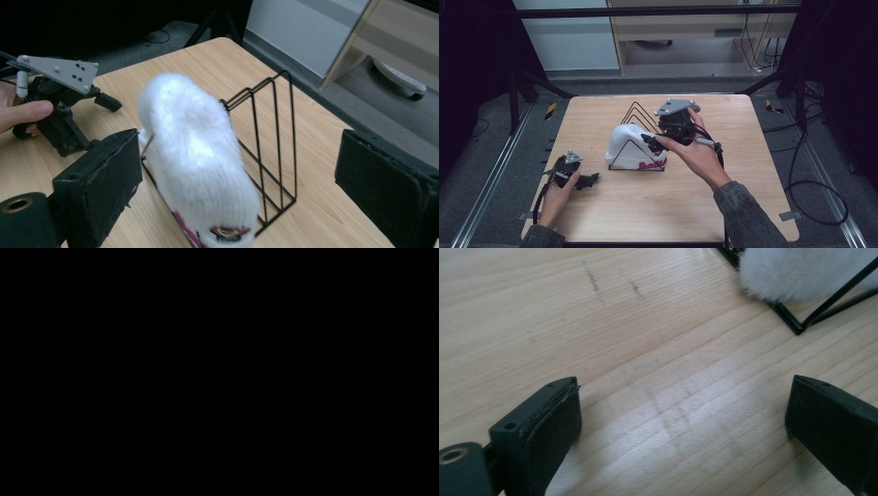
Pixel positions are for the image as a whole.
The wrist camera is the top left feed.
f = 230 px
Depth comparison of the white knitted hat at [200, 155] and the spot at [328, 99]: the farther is the spot at [328, 99].
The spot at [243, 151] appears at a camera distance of 1.3 feet.
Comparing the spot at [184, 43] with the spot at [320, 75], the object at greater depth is the spot at [184, 43].
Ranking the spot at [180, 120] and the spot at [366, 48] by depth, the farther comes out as the spot at [366, 48].
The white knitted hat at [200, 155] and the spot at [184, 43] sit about 5.6 feet from each other.
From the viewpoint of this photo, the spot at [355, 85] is 5.1 feet away.
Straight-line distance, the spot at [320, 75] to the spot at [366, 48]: 1.0 feet.
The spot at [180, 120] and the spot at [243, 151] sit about 0.8 feet from each other.
